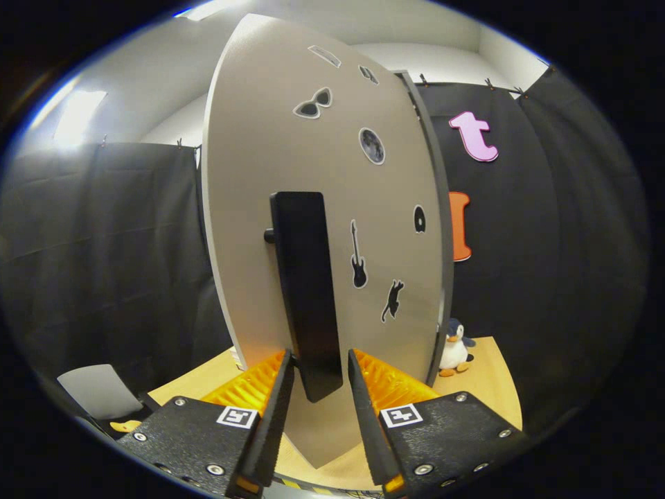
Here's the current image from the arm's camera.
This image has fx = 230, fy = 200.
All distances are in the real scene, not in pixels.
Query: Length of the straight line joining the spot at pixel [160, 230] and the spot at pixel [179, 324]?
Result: 0.560 m.
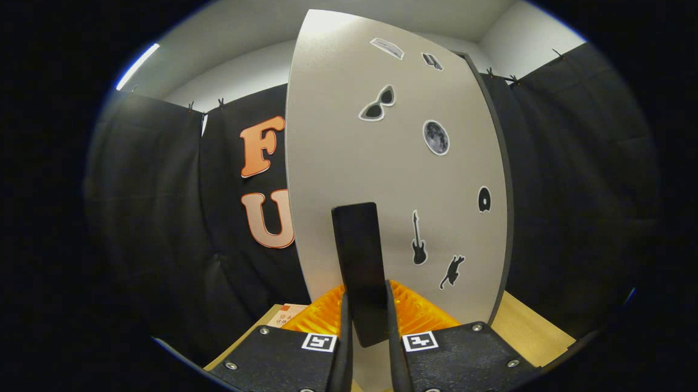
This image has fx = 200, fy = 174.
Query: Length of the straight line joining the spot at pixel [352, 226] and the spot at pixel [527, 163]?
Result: 0.961 m.
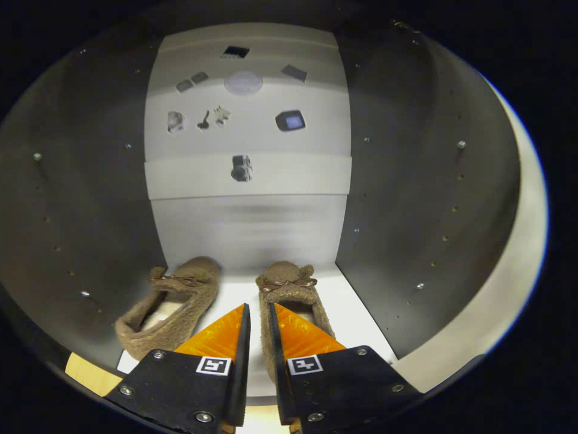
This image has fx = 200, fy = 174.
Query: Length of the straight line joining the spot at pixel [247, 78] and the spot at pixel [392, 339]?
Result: 0.469 m.
